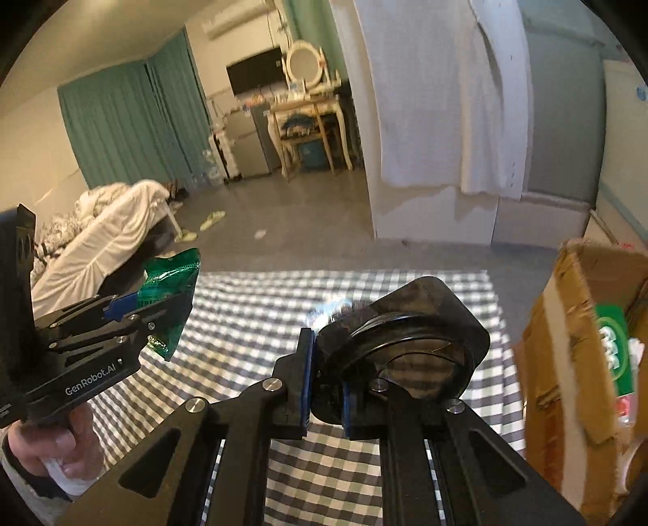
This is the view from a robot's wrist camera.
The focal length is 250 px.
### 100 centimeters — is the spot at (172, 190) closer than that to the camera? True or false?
False

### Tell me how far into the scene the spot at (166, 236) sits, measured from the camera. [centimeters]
Around 193 centimeters

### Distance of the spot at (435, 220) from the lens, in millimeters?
Around 1071 millimeters

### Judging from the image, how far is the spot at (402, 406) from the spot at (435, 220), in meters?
Around 1.16 meters

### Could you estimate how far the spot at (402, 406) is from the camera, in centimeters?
Around 7 centimeters

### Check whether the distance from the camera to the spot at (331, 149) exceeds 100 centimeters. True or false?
True

